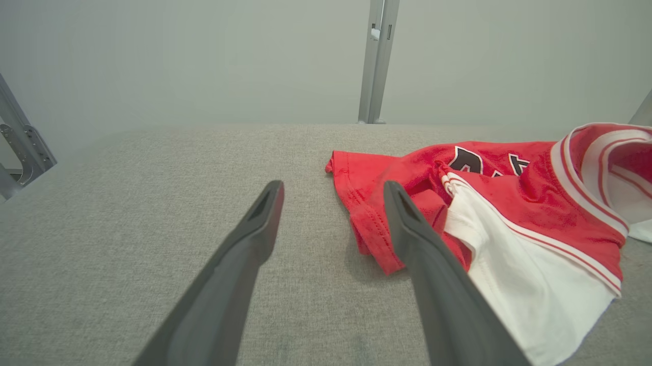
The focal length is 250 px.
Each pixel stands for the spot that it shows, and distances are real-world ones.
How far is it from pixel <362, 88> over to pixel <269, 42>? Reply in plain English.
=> Estimated: 11.0 inches.
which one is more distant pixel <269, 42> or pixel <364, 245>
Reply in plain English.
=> Pixel <269, 42> sits farther back.
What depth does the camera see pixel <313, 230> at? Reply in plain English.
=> Close to 8.9 inches.
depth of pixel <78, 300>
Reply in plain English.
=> About 6.6 inches.
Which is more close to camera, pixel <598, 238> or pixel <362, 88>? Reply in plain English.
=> Pixel <598, 238> is closer.
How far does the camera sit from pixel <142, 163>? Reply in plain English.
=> Its depth is about 12.1 inches.
